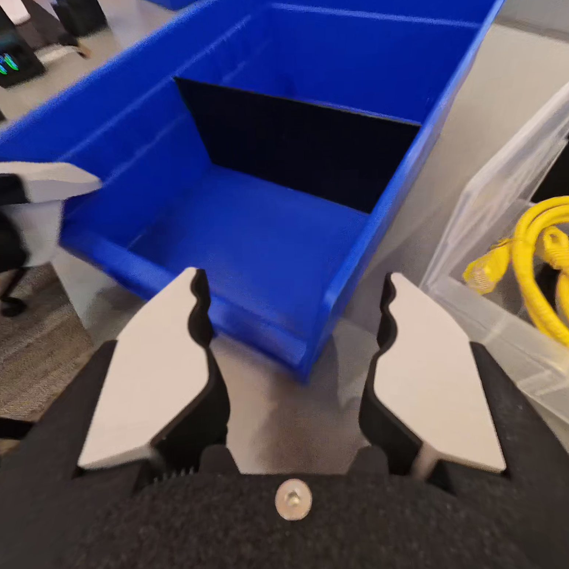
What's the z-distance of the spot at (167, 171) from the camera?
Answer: Around 26.2cm.
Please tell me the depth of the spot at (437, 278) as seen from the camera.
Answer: Around 14.7cm.
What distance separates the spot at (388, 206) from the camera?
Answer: Around 12.2cm.
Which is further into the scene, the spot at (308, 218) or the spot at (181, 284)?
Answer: The spot at (308, 218).
